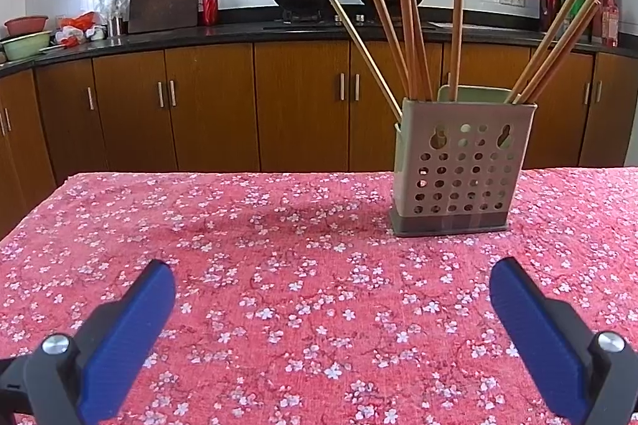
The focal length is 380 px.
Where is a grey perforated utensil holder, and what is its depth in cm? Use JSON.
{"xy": [459, 154], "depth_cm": 34.6}
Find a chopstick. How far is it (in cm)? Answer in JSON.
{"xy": [517, 87], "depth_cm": 32.4}
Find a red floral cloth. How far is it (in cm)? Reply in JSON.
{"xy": [334, 393], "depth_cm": 20.7}
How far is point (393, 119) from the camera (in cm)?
154.7
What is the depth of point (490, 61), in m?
1.464
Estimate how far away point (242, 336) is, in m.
0.250
